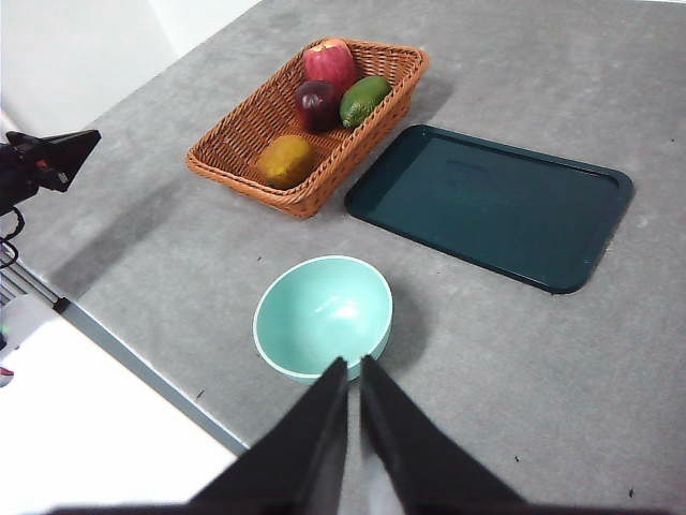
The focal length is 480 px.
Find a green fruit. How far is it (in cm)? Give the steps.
Pixel: (364, 99)
Opposite edges: (341, 121), (382, 76)
Span in pixels = sqrt((382 - 341)^2 + (121 - 76)^2) = 61 px
True span: about 7.8 cm
Depth = focal length * true span / span in pixels = 480 * 7.8 / 61 = 61.4 cm
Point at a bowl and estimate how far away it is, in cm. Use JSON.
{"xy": [323, 315], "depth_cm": 45.5}
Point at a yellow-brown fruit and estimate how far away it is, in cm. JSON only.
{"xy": [285, 159], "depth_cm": 54.7}
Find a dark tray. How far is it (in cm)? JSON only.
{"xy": [493, 203], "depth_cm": 50.5}
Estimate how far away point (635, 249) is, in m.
0.439
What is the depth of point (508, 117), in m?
0.590
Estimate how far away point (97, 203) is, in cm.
66.0
